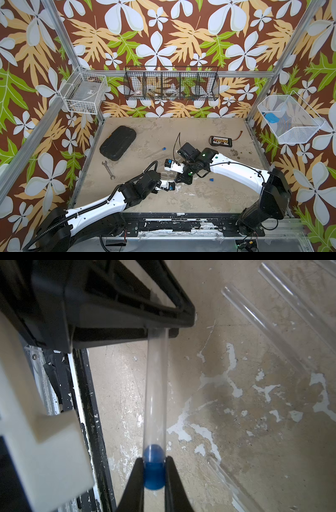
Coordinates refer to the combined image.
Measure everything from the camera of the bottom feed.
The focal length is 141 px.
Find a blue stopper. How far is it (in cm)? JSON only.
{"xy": [154, 478], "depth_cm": 8.1}
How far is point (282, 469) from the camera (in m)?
0.184
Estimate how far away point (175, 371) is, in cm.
21.6
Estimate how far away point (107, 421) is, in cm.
24.1
